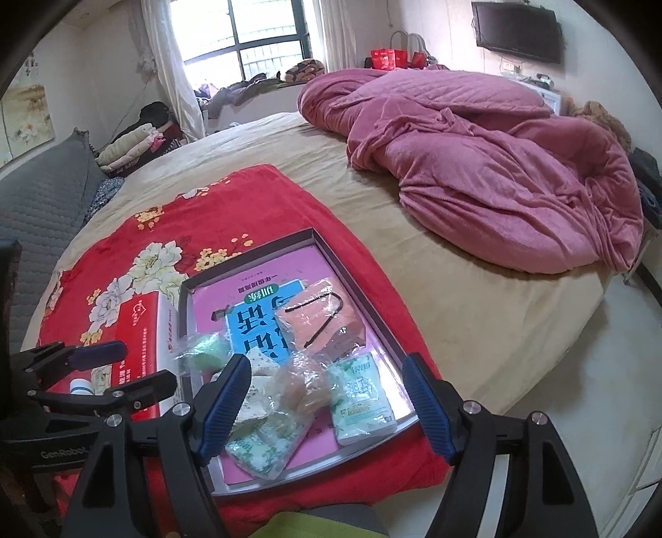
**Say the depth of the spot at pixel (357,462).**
0.192 m

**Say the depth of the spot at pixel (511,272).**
0.319 m

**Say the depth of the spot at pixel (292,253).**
0.387 m

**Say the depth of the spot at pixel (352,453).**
0.193 m

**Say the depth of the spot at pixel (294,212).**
0.475 m

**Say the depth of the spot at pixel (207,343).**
0.251 m

